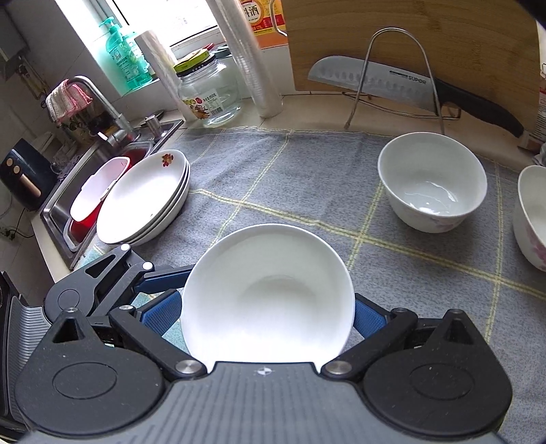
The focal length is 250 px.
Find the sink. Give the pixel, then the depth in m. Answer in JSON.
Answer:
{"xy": [77, 176], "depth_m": 0.812}

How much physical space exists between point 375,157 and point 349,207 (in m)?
0.082

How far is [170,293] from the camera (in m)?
0.118

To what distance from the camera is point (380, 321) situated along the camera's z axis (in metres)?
0.091

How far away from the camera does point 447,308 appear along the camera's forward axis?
168 millimetres

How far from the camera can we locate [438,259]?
19.3 cm

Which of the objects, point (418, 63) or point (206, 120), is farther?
point (206, 120)

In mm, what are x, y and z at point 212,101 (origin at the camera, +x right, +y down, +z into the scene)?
(-97, -247, 418)

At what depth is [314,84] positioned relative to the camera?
1.026 ft

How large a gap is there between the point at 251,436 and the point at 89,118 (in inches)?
47.44

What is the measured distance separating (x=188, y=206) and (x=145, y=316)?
0.863 feet

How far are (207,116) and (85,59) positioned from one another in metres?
0.616

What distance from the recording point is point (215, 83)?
15.67 inches

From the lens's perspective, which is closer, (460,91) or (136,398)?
(136,398)

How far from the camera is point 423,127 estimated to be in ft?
0.919

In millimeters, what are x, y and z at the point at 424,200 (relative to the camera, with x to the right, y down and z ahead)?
(165, -35, 223)

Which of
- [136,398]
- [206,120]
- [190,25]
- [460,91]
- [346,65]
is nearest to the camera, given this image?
[136,398]

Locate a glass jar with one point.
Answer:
(208,92)

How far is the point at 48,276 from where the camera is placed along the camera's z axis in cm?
43.8
